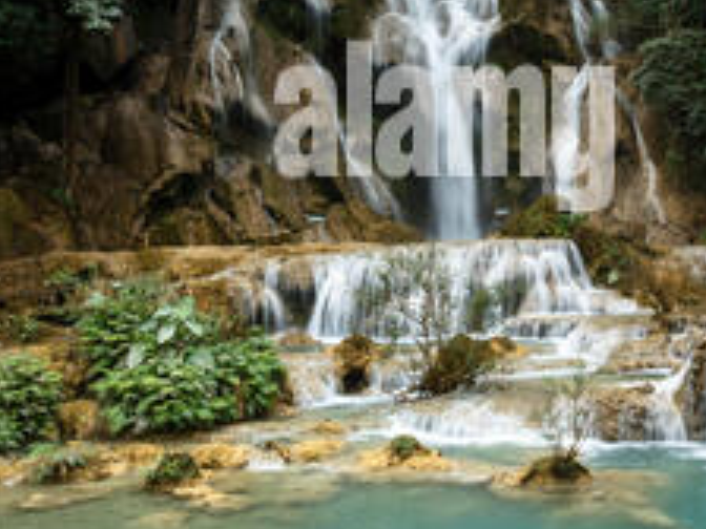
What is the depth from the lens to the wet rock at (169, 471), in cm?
577.3
